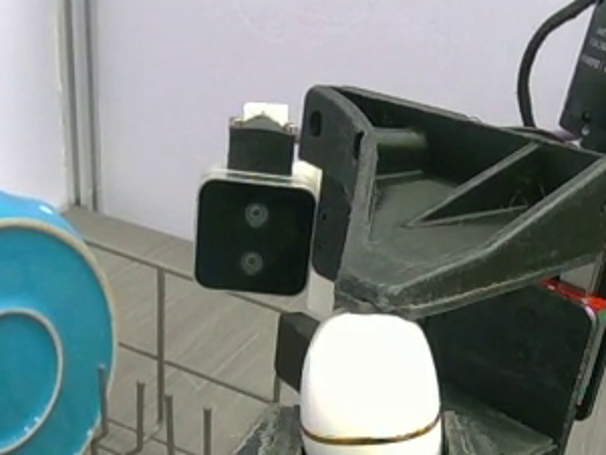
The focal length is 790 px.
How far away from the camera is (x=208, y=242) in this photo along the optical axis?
285mm

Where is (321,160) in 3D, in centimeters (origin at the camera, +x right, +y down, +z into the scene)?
(0.6, -1.9, 23.3)

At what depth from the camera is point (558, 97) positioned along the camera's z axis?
0.74 metres

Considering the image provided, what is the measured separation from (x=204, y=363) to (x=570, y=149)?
1.790 feet

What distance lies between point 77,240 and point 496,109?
0.46m

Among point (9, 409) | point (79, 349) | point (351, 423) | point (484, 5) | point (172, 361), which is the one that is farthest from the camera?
point (484, 5)

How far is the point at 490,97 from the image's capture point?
0.77 meters

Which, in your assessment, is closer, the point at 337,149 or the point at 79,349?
the point at 337,149

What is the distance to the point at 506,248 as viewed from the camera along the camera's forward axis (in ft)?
0.52

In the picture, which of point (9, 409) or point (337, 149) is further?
point (9, 409)

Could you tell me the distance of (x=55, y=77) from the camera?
960 millimetres

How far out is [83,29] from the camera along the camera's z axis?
95.0 centimetres

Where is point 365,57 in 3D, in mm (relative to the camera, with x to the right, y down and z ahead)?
(64, -168, 816)

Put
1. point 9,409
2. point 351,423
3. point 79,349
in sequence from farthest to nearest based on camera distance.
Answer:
point 79,349 → point 9,409 → point 351,423

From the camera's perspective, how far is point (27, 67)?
3.015 ft

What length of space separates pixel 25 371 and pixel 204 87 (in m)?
0.53

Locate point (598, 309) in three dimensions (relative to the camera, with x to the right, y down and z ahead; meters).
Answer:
(0.074, 0.020, 0.192)

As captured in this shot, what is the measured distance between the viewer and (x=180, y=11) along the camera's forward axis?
2.948ft

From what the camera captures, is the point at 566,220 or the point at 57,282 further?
the point at 57,282

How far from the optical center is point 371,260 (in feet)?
0.48

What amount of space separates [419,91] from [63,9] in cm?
41.4

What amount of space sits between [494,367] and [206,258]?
11.9cm

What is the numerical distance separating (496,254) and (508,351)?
0.06m
